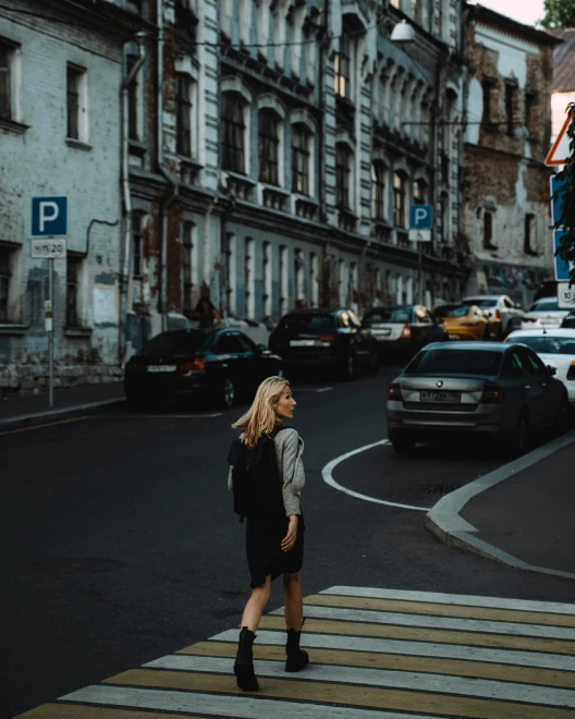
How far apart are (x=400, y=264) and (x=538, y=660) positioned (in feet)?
152

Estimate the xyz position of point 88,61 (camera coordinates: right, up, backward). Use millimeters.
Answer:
(-4229, 6337, -28239)

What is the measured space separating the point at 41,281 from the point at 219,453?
1075 centimetres

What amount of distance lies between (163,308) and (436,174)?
92.0 ft

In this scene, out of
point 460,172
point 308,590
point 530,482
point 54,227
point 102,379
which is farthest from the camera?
point 460,172

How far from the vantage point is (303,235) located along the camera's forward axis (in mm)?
42040

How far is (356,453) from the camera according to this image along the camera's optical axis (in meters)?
17.3

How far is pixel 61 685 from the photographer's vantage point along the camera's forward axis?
666cm

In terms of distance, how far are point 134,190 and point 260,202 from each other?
8678mm

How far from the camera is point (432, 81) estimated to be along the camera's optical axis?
5818cm

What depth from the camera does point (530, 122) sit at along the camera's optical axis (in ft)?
218

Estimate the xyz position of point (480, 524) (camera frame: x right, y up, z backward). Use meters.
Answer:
(1.69, -1.44, -11.61)

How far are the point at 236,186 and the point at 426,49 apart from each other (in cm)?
2249

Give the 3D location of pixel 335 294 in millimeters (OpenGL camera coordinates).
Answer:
(1654, 2212, -45364)

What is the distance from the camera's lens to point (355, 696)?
6338mm

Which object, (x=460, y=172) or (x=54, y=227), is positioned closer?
(x=54, y=227)

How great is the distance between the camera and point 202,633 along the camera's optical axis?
788cm

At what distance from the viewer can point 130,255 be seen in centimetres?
3025

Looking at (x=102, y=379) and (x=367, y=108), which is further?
(x=367, y=108)

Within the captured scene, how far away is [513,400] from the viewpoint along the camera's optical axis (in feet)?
56.2

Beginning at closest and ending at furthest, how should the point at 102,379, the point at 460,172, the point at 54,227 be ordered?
1. the point at 54,227
2. the point at 102,379
3. the point at 460,172

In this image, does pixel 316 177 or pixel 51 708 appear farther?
pixel 316 177

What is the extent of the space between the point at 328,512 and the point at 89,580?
3.80 metres
